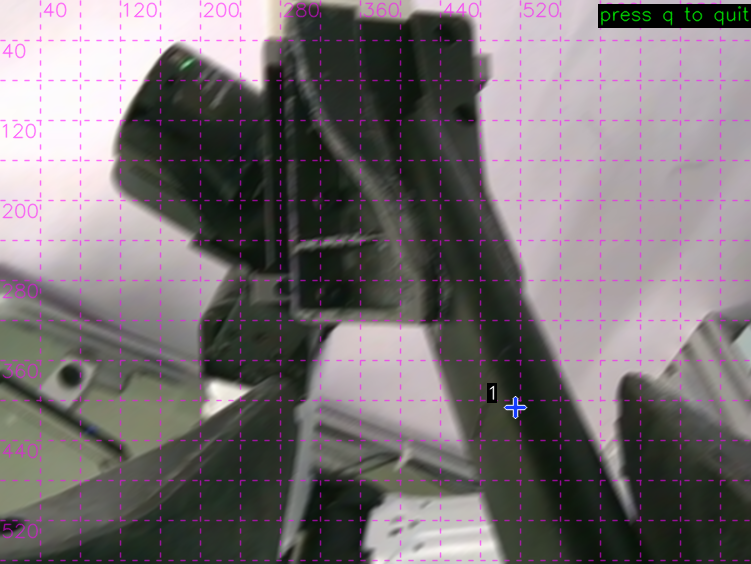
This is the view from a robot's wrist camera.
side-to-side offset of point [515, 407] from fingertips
Right 0.011 meters.
